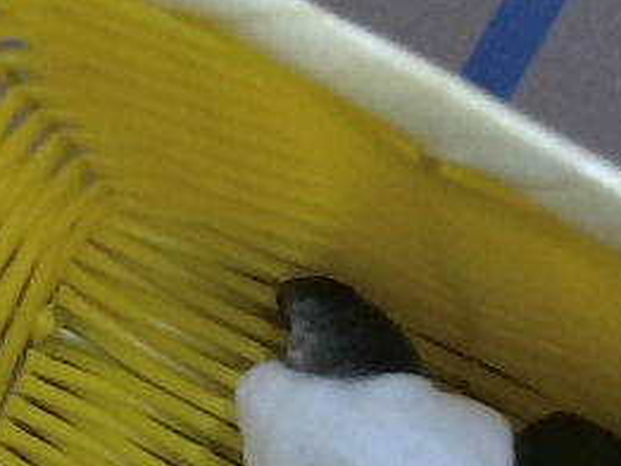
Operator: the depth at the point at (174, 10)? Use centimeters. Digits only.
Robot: 14.4
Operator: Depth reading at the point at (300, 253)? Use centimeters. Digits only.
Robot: 18.8
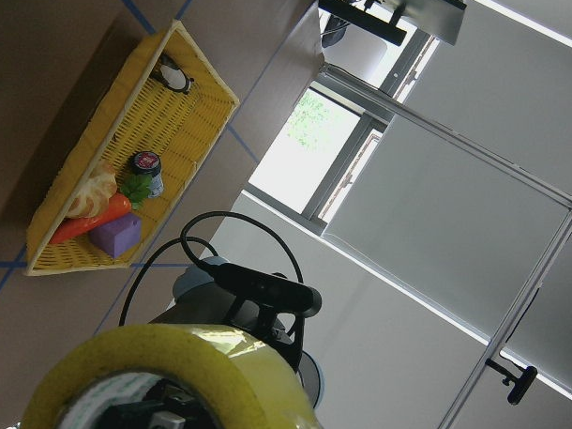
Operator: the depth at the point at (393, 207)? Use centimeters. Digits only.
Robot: 256.3
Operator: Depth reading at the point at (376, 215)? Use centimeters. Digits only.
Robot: 257.2
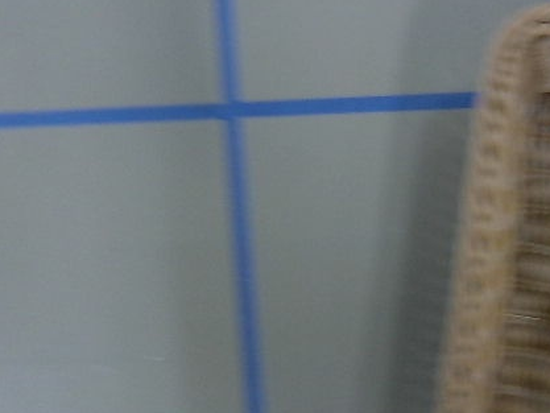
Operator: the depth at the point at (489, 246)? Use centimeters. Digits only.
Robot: 30.4
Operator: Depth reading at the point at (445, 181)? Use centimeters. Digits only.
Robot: 36.6
